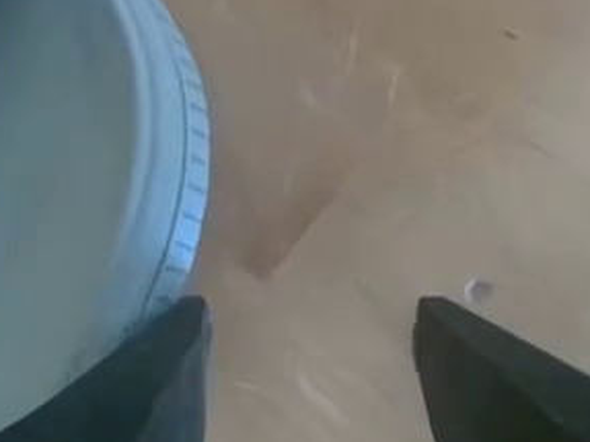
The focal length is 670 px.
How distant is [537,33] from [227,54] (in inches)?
2.25

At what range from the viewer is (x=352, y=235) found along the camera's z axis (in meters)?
0.119

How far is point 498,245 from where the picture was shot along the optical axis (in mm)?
111

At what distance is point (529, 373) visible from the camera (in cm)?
7.9

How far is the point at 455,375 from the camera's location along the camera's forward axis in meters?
0.093

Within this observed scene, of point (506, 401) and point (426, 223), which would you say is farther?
point (426, 223)

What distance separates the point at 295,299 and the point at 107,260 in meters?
0.033

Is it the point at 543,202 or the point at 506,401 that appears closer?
the point at 506,401

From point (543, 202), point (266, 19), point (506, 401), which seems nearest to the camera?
point (506, 401)

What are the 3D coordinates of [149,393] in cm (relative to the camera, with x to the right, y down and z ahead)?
(-1.6, 1.8, 7.1)

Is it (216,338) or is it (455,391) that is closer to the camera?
(455,391)

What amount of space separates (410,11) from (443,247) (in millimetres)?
43

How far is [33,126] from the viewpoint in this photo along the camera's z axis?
0.377ft

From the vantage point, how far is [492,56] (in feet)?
0.380

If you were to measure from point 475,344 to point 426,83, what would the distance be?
0.165 ft

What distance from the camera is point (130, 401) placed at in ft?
0.226

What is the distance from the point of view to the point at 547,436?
71 mm

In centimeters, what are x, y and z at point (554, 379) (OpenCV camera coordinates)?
(2.9, 1.8, 7.8)

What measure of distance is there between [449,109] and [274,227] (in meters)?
0.037

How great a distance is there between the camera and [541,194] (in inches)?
4.33

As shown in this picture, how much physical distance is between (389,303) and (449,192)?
0.84 inches

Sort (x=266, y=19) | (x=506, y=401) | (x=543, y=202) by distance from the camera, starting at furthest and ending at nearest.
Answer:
(x=266, y=19)
(x=543, y=202)
(x=506, y=401)

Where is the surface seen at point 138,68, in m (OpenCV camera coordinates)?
(-0.026, -0.025, 0.111)
